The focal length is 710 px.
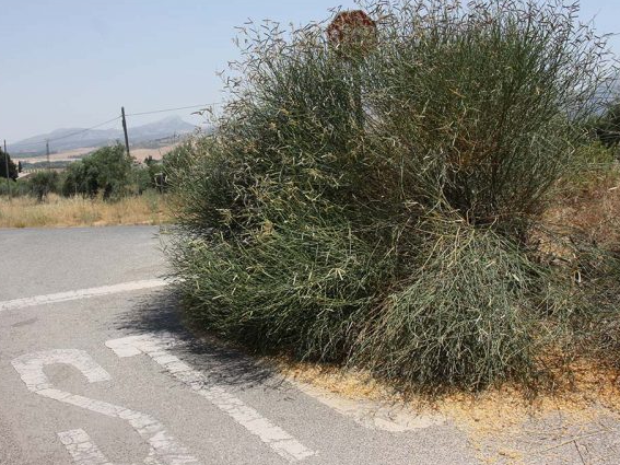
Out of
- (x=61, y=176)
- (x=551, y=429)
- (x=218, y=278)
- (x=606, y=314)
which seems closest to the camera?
(x=551, y=429)

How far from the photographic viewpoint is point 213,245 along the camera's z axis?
6.82 metres

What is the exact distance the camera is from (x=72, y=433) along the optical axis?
4649 mm

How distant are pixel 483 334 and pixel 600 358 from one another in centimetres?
104

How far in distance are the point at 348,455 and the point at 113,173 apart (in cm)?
2849

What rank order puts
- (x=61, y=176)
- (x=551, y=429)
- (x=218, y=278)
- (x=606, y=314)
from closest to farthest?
(x=551, y=429) → (x=606, y=314) → (x=218, y=278) → (x=61, y=176)

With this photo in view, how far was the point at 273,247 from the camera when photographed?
5589mm

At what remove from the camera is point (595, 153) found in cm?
691

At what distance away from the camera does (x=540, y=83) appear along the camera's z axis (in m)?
5.63

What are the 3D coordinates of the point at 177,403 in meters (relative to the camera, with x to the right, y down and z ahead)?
(-0.98, 1.26, 5.18)

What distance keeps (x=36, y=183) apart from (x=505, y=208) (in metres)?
46.0

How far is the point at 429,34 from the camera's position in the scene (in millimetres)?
5866

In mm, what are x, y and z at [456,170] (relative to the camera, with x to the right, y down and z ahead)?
(1134, -483, 5593)

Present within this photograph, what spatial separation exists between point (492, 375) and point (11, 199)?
34.9 m

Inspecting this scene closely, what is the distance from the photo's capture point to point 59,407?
5.18 metres

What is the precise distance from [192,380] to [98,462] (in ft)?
5.14

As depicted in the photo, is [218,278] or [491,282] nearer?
[491,282]

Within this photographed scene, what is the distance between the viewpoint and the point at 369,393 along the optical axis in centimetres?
505

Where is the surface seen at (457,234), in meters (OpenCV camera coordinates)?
(1.04, 0.02, 5.09)

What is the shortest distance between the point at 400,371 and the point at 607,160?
3.21 meters

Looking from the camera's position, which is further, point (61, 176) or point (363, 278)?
point (61, 176)

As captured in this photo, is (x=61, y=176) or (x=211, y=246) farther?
(x=61, y=176)

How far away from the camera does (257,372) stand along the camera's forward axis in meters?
5.73
